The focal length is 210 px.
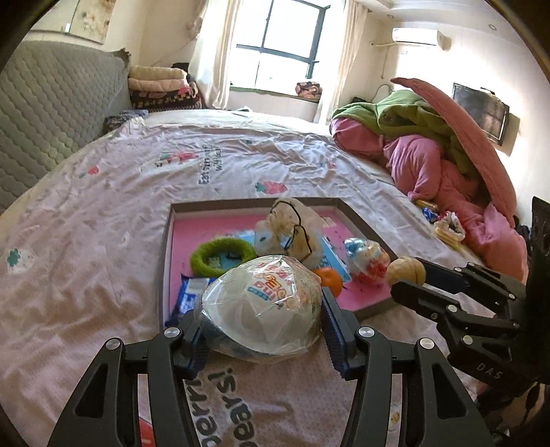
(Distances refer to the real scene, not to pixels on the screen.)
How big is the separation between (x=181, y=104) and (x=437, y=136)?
5.830 feet

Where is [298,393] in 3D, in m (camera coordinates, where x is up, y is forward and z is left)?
(-0.136, 0.147, -0.023)

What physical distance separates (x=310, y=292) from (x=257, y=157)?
55.2 cm

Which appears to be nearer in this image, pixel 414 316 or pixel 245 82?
pixel 414 316

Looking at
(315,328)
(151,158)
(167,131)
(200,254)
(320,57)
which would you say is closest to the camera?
(315,328)

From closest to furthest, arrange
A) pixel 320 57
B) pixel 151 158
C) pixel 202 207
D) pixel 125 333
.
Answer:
pixel 125 333
pixel 202 207
pixel 151 158
pixel 320 57

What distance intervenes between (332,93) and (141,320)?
10.333 feet

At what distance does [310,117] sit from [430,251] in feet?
9.782

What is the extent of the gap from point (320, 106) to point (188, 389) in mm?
3259

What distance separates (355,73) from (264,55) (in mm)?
1433

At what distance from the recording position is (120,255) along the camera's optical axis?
8.91 inches

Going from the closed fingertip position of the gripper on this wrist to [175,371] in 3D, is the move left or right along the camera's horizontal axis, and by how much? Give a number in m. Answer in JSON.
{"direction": "left", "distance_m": 0.033}

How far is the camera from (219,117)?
43.87 inches

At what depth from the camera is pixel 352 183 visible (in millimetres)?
550

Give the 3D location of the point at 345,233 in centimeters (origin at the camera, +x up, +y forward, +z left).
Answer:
(0.4, 34.7, -12.5)

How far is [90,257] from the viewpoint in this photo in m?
0.207

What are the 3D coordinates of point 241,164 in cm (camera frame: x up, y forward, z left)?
(18.6, 52.4, 7.9)

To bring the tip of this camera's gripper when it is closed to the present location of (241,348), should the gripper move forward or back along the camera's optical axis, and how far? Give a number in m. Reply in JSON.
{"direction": "back", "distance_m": 0.066}

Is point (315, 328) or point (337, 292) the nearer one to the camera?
point (315, 328)

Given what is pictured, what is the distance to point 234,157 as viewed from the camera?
55.1 cm

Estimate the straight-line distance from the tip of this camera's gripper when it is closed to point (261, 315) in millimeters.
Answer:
60

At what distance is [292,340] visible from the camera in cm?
7.6

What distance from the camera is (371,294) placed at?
0.247 metres

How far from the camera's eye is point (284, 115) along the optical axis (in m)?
2.625

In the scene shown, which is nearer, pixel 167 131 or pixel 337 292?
pixel 337 292

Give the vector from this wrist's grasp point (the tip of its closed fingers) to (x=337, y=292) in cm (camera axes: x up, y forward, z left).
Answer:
(-2.7, 9.0, -7.3)

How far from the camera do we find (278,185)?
0.470 m
